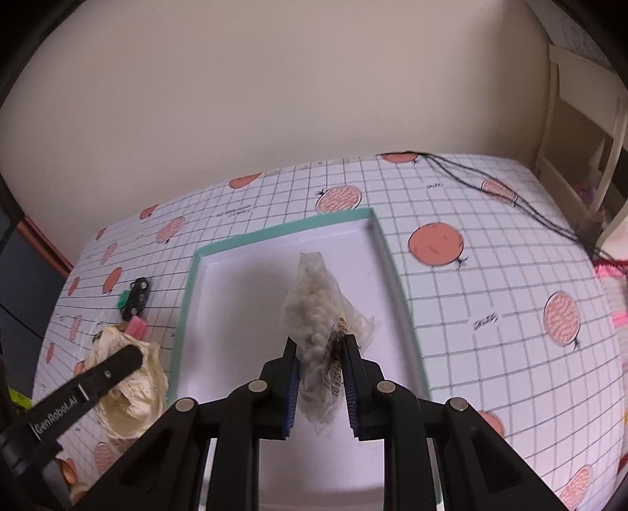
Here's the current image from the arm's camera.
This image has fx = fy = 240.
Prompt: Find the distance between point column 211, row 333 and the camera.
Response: 24 cm

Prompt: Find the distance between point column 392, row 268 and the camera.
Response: 22 cm

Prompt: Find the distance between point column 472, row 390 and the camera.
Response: 15 cm

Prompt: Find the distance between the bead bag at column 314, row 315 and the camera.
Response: 11 cm

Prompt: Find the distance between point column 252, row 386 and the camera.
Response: 8 cm

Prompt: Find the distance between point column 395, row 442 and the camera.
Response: 5 cm

